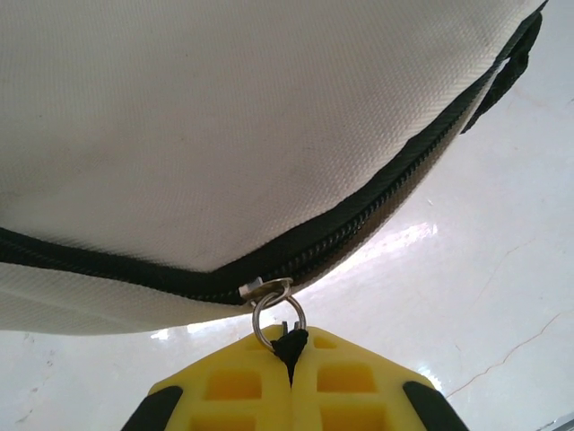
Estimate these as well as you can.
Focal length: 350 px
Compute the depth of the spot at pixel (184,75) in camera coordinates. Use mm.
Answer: 118 mm
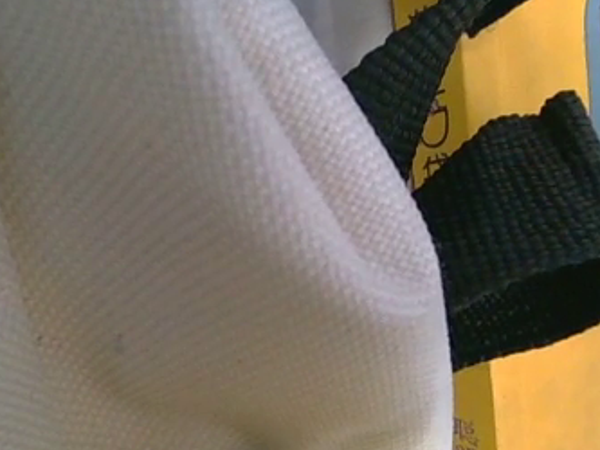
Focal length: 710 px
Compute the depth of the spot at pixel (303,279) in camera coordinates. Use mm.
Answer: 76 mm
